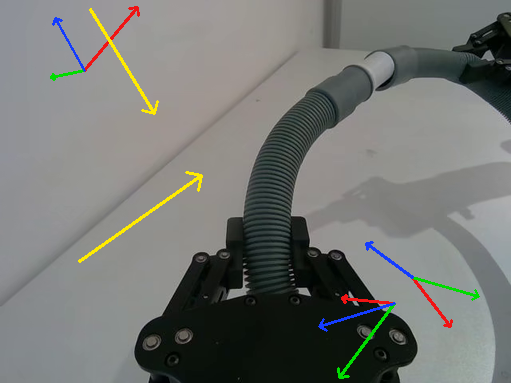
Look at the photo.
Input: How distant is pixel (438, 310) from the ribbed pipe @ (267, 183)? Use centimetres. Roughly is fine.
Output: 23
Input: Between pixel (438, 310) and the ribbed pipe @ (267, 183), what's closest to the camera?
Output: ribbed pipe @ (267, 183)
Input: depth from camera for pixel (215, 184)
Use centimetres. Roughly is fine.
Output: 44
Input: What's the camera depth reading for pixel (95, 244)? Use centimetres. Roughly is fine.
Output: 36
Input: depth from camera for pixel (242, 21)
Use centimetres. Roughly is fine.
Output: 58
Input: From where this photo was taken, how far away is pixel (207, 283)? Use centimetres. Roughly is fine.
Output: 14
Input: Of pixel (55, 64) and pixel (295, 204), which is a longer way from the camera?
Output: pixel (295, 204)
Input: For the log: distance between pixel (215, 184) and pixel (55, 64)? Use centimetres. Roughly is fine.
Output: 22
